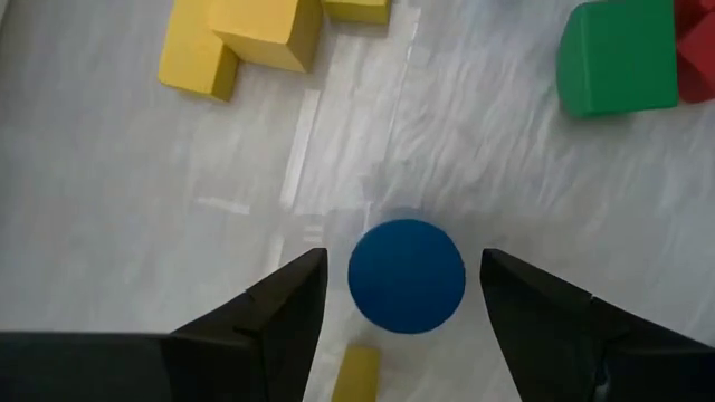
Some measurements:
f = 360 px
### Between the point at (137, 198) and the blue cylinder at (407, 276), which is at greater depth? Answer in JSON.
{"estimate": "point at (137, 198)"}

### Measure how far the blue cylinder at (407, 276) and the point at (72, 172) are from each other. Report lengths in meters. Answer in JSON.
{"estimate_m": 0.164}

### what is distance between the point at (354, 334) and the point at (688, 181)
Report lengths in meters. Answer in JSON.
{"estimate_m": 0.147}

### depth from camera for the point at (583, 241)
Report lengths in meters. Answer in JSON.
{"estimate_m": 0.145}

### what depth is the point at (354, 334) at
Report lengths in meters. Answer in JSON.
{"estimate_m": 0.155}

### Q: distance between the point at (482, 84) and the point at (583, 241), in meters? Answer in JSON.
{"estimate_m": 0.076}

